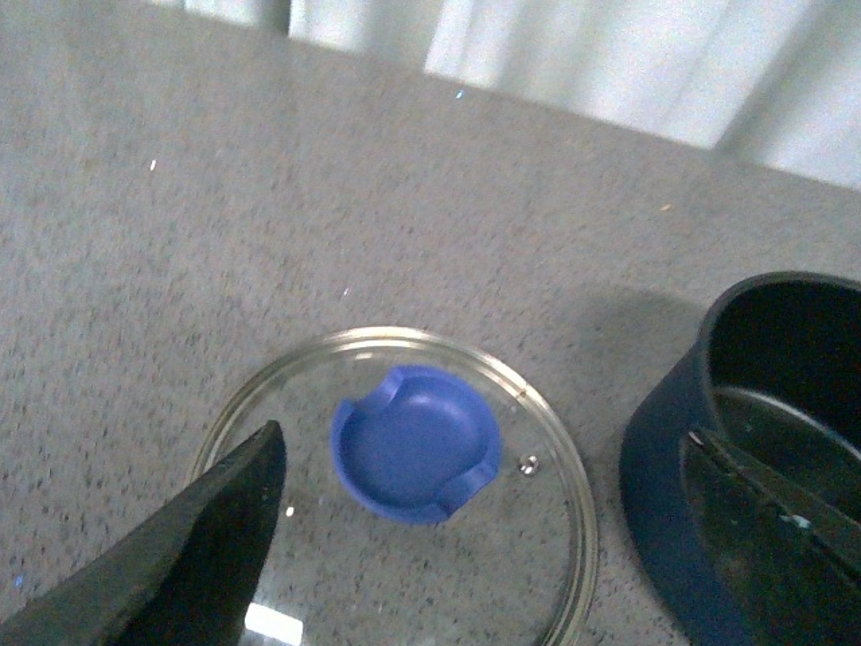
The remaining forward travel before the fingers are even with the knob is 7 centimetres.
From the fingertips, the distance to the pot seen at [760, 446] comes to 24 centimetres.
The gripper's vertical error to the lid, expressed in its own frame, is 11 centimetres down.
